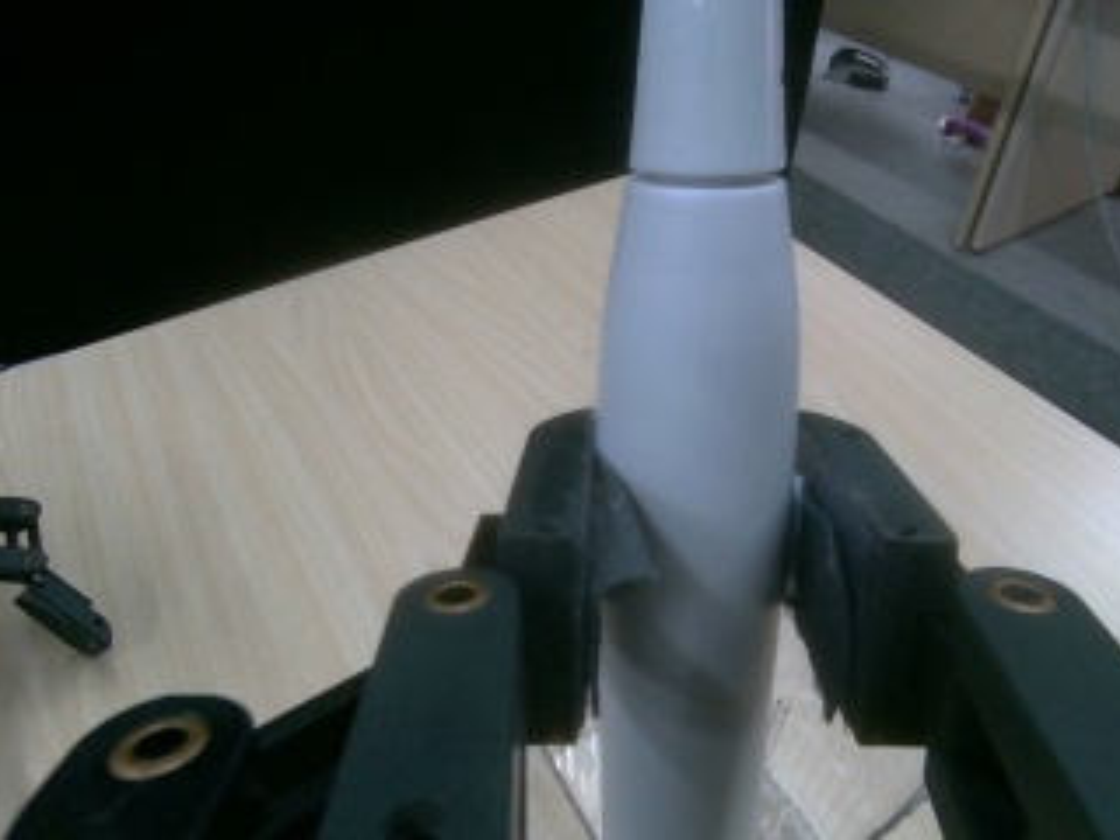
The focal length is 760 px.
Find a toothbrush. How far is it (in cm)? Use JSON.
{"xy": [698, 351], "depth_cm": 8.3}
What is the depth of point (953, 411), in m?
0.455
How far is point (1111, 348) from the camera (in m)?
1.482
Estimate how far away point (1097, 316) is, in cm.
154.7
